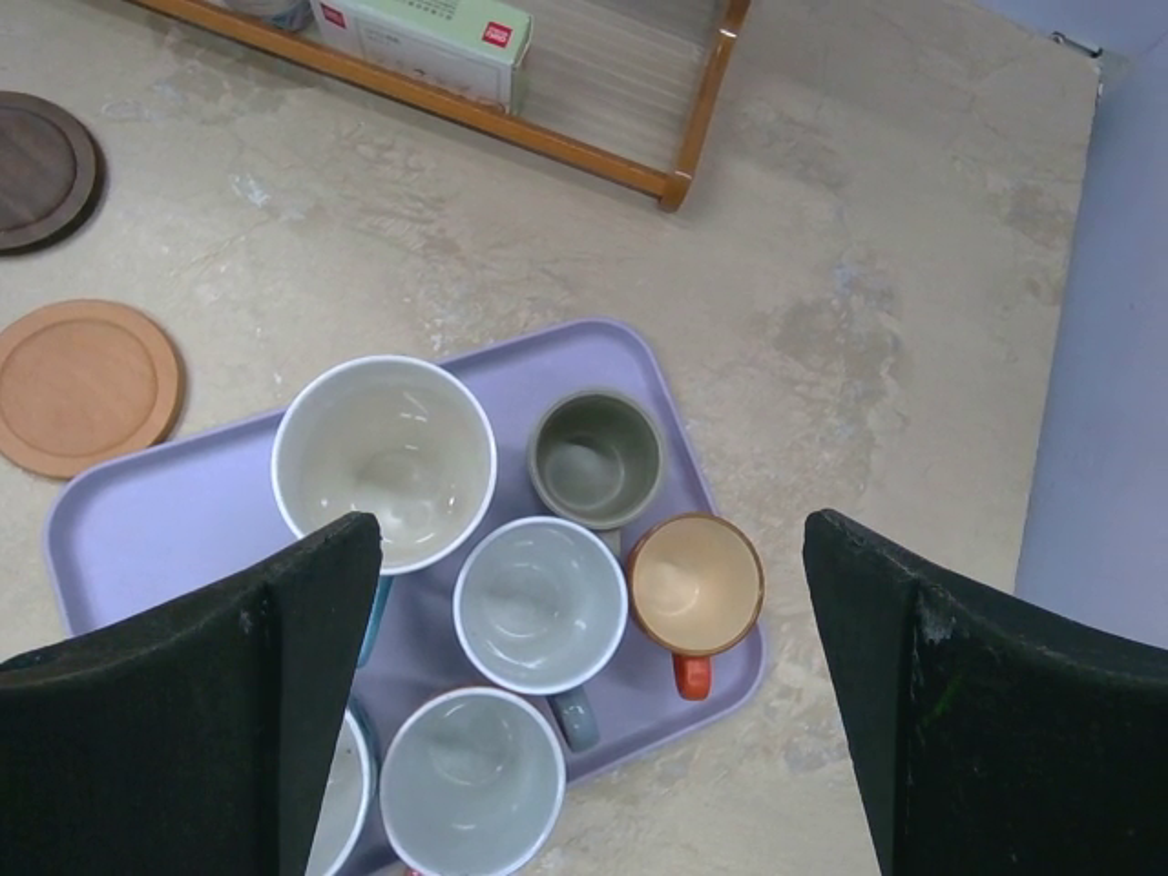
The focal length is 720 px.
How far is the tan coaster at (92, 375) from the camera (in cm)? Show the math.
True span ≈ 8.2 cm
Edge pixels: (92, 302), (92, 464)
Span in the image = 464 - 302 = 162 px
Depth = focal length * true span / span in the image = 720 * 8.2 / 162 = 36.4 cm
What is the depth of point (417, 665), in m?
0.350
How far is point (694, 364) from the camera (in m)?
0.413
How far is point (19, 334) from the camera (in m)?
0.344
